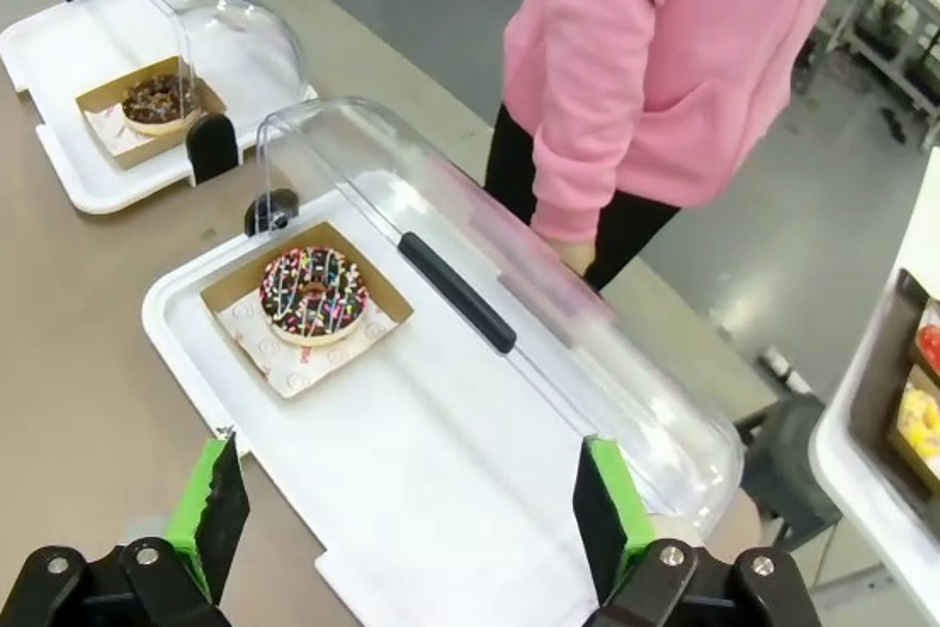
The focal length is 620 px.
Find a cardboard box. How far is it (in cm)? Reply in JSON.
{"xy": [228, 294], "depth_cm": 53.4}
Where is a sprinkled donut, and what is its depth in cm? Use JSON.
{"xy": [315, 294], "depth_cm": 52.5}
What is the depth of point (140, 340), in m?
0.52
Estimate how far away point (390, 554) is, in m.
0.44
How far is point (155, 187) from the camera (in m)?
0.59
